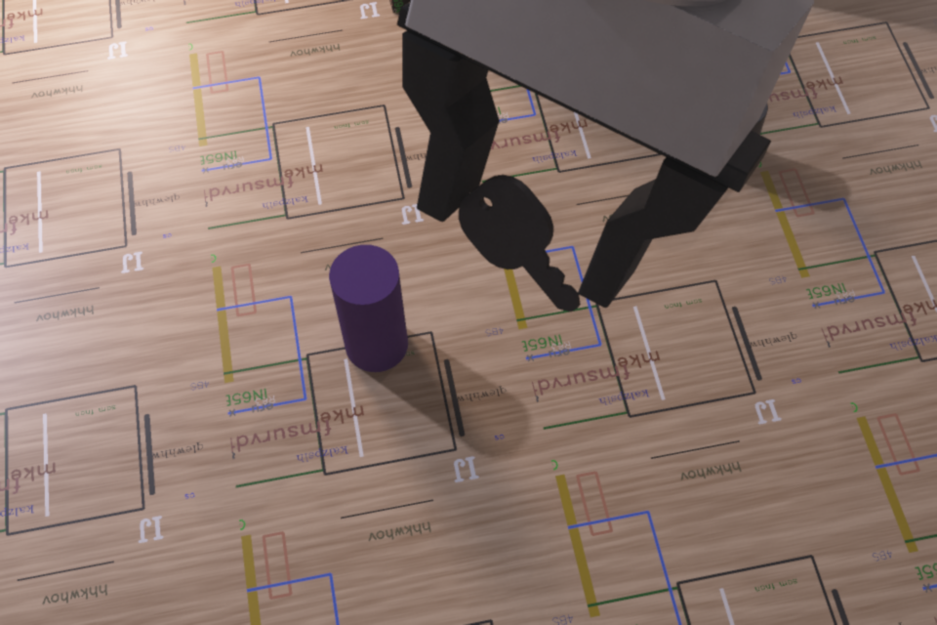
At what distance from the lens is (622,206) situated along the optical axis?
321 millimetres

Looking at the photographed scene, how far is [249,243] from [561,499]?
0.818 ft

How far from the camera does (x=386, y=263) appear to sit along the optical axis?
635 mm

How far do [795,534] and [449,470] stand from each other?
0.189m

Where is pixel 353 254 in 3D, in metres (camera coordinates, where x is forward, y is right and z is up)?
(0.638, -0.061, 0.031)

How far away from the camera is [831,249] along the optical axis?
72.7cm

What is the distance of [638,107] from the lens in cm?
28.6

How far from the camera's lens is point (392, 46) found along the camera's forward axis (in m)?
0.813

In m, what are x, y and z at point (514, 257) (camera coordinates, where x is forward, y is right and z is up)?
(0.347, 0.013, 0.016)

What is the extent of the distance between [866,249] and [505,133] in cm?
23.6

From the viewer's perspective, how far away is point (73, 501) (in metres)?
0.656

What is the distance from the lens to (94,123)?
2.574ft

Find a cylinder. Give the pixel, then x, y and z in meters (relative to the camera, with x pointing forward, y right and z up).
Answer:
(370, 307), at (0.626, -0.051, 0.003)

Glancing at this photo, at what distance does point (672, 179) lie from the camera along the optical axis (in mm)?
297

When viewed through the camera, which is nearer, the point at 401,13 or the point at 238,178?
the point at 401,13

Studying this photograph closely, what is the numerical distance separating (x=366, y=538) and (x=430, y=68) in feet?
1.245

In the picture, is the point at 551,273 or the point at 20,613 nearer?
the point at 551,273

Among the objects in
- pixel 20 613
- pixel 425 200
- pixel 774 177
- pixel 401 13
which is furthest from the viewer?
pixel 774 177
